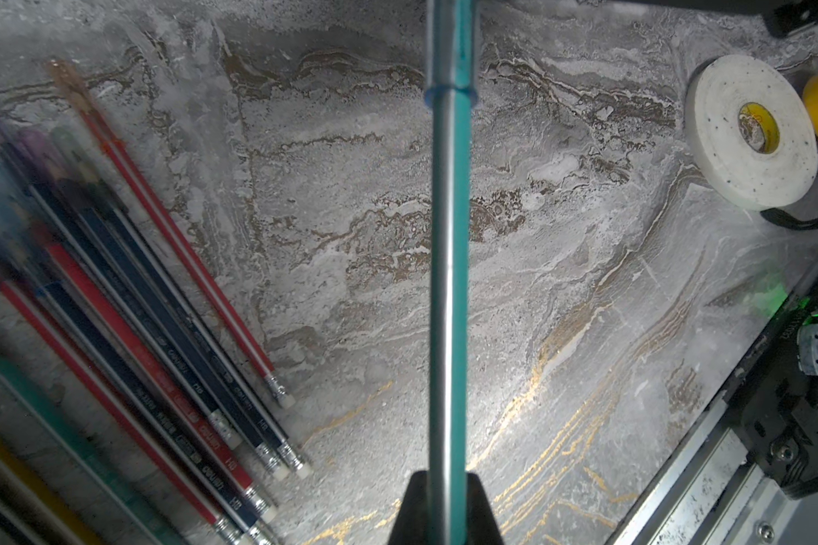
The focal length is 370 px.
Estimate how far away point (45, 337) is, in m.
0.165
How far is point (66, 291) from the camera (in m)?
0.171
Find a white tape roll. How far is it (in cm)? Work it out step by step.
Location: (748, 125)
Opposite edges: (713, 61), (785, 205)
Apparent size = sqrt((785 - 713)^2 + (205 - 61)^2) = 161 px
Real size: about 11.9 cm
Depth = focal length * real size / apparent size = 370 * 11.9 / 161 = 27.3 cm
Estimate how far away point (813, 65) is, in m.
0.334
